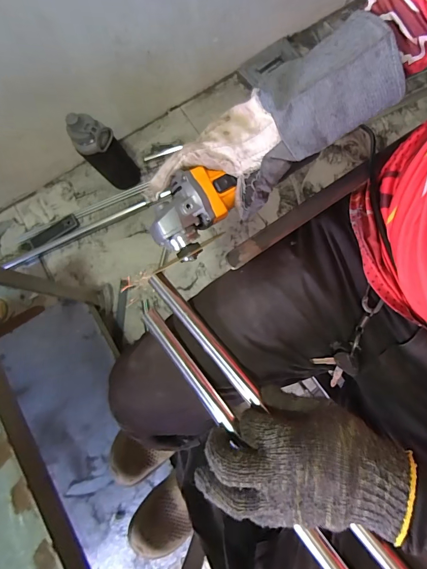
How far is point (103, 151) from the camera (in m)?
0.89
